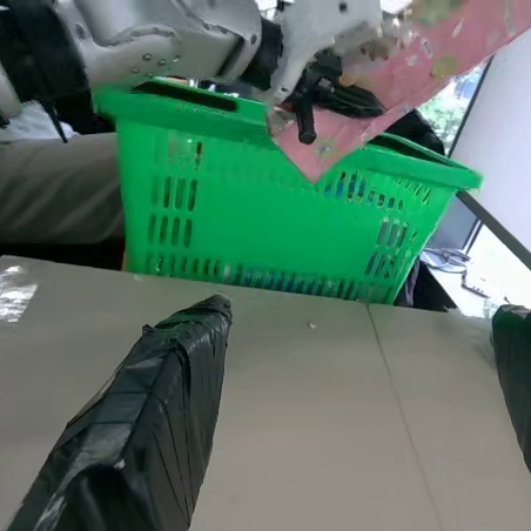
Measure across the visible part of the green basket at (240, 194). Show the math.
Physical span ≈ 32.5 cm
Edges: (120, 172), (432, 230)
Apparent span = √((432 - 120)² + (230 - 172)²) = 317 px
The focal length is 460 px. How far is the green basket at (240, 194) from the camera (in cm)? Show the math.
Depth = focal length × physical span / apparent span = 460 × 32.5 / 317 = 47.2 cm
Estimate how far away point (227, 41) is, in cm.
28.3
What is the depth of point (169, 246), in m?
0.469
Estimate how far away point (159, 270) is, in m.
0.486
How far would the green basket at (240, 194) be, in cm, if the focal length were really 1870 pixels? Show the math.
Depth = focal length × physical span / apparent span = 1870 × 32.5 / 317 = 191.7 cm
